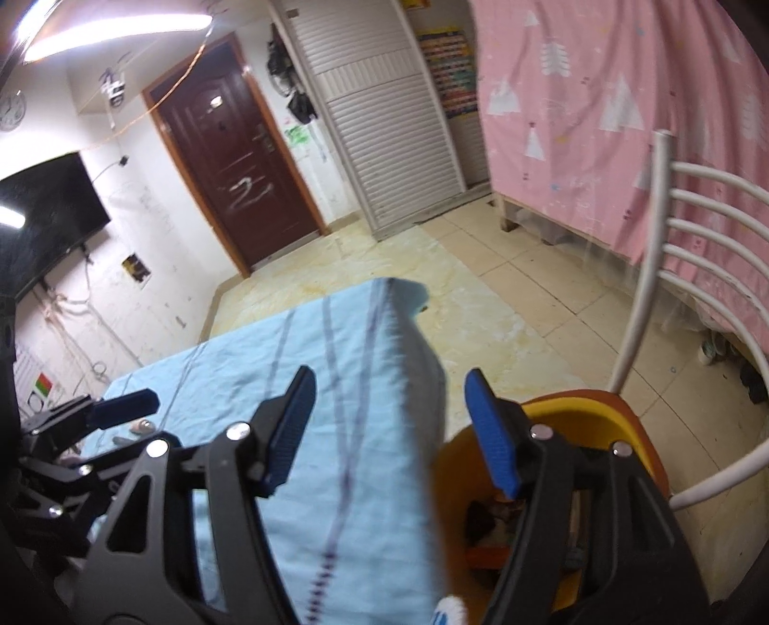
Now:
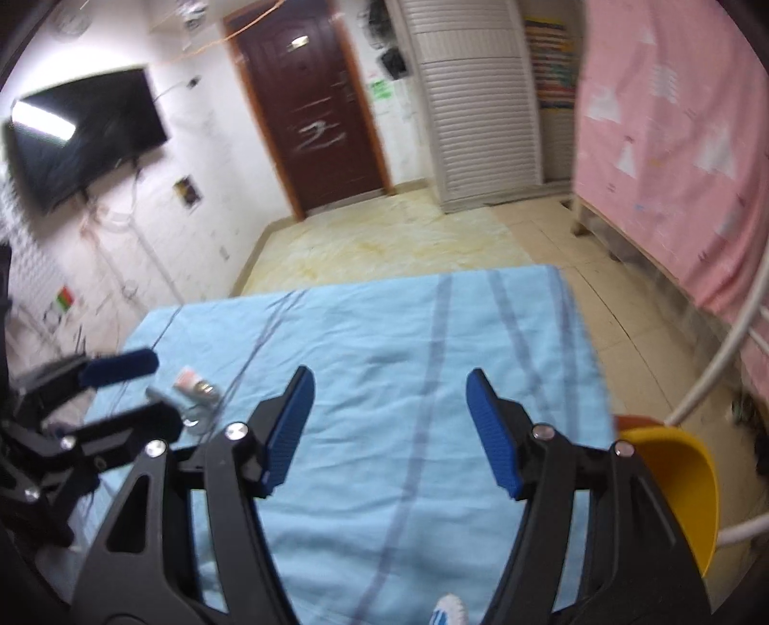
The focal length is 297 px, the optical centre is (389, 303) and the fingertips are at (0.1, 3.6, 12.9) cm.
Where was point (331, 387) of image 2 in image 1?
[215, 407]
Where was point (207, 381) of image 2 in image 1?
[148, 421]
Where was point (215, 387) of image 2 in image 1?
[152, 424]
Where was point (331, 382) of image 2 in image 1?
[215, 404]
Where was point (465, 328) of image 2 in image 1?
[296, 348]
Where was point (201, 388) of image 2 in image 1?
[144, 426]
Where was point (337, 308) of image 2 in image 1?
[222, 351]
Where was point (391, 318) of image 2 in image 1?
[252, 350]
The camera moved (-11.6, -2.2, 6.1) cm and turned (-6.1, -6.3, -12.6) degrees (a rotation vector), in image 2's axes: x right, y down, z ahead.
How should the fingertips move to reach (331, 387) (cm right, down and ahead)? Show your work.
Same point in image 1: (215, 407)
Lens distortion: too large to triangulate
Depth by eye ≈ 20.3 cm
Right of the camera ≈ -4.1 cm
Down from the camera ≈ 6.0 cm
From the fingertips = (right, down, depth) - fingertips = (-4.1, 6.0, 20.3) - (0.1, 3.6, 12.9) = (-4.2, 2.4, 7.4) cm
Between the fingers? no
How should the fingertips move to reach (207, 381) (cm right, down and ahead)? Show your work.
Same point in image 1: (148, 421)
Lens distortion: too large to triangulate
Depth by eye ≈ 22.0 cm
Right of the camera ≈ -16.2 cm
Down from the camera ≈ 7.0 cm
From the fingertips = (right, down, depth) - fingertips = (-16.2, 7.0, 22.0) - (0.1, 3.6, 12.9) = (-16.3, 3.4, 9.1) cm
Between the fingers? no
